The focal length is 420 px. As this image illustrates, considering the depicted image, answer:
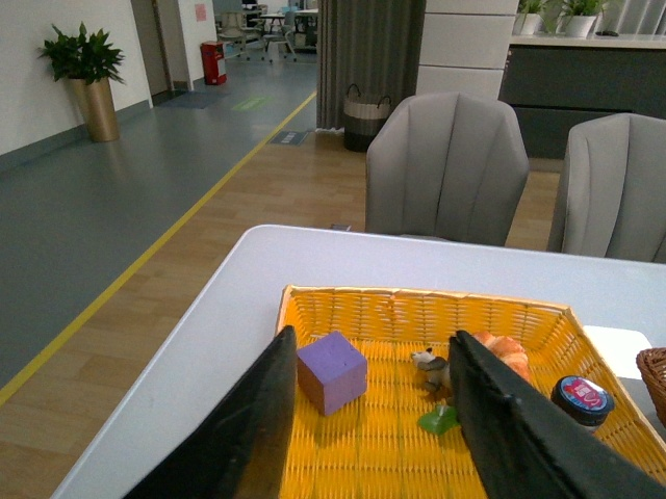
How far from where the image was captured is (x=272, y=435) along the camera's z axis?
0.250 feet

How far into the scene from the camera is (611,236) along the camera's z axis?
0.97 m

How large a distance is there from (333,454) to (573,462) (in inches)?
15.43

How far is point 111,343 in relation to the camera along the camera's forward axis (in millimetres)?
1602

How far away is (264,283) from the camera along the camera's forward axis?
2.324 feet

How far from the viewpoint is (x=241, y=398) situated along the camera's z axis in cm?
7.3

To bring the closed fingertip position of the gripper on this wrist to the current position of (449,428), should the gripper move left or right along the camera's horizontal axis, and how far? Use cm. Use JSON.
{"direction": "right", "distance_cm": 11.4}

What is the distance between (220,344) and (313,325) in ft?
0.44

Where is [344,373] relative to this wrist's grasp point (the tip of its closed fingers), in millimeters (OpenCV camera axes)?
(4, 103, 334)

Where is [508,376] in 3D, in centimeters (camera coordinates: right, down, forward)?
(3.4, 2.3, 7.9)

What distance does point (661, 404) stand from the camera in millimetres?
429

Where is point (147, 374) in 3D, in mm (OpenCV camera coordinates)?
(-237, 153, 528)

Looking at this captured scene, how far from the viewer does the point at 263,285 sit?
0.70 metres

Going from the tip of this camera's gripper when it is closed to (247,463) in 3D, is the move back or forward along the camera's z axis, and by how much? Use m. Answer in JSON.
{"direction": "back", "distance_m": 0.040}

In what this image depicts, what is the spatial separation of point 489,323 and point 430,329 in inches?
3.09

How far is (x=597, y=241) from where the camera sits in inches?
38.32

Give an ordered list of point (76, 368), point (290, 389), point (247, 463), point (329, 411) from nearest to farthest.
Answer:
point (247, 463)
point (290, 389)
point (329, 411)
point (76, 368)

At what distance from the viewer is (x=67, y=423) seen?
129.4 cm

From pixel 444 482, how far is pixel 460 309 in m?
0.22

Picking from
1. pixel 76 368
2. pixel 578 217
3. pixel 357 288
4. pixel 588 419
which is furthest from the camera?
pixel 76 368

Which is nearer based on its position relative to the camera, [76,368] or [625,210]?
[625,210]

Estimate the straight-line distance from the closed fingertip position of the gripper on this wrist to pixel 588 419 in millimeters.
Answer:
382

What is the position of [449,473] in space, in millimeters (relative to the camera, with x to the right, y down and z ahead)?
(112, 211, 398)

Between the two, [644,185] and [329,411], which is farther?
[644,185]

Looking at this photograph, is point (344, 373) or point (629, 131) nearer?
point (344, 373)

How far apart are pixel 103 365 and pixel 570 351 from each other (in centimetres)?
153.7

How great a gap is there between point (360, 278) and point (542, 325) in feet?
0.96
